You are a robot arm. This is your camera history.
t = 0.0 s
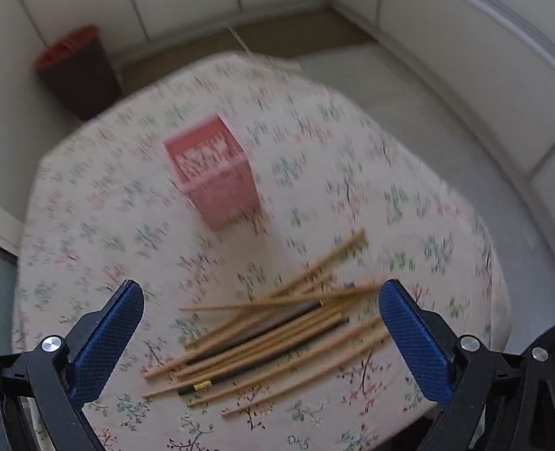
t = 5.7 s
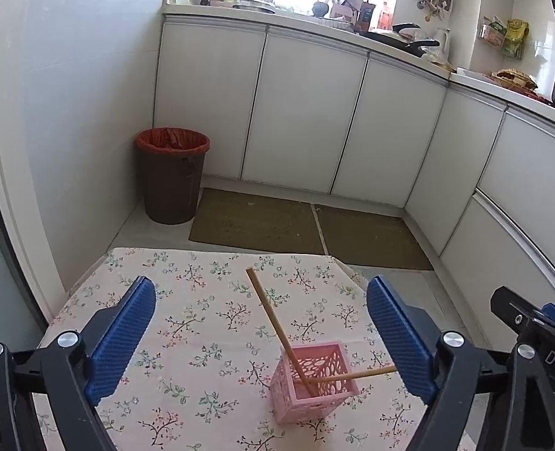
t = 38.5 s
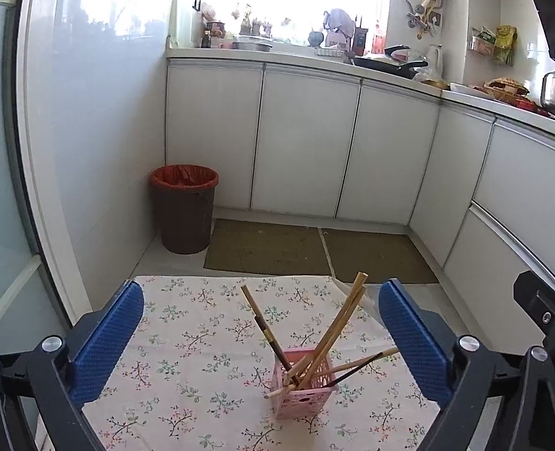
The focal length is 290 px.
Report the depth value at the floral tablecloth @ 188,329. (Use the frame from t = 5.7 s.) Close to 16.2 inches.
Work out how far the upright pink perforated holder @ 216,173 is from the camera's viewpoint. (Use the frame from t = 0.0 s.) About 10.0 inches from the camera.
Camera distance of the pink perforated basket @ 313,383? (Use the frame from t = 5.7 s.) Its depth is about 12.4 inches.
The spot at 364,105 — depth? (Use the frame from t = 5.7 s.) It's 41.5 inches away.
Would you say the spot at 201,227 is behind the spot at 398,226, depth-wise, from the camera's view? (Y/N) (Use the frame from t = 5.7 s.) N.
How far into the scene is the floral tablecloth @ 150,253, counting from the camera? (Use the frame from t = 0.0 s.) Maybe 13.1 inches.
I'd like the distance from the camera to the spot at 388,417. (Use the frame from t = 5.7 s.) About 13.2 inches.
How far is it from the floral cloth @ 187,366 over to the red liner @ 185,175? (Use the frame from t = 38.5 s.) They're about 34.7 inches apart.
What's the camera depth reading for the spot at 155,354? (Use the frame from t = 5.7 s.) I'd say 14.1 inches.
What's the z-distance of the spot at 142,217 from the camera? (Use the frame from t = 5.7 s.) 39.9 inches from the camera.
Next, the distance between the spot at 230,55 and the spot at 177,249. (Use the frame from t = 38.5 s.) I'd say 31.3 inches.
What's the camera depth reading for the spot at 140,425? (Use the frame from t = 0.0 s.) The camera is 9.5 inches from the spot at 140,425.
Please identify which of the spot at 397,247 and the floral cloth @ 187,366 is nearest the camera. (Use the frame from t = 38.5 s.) That's the floral cloth @ 187,366.
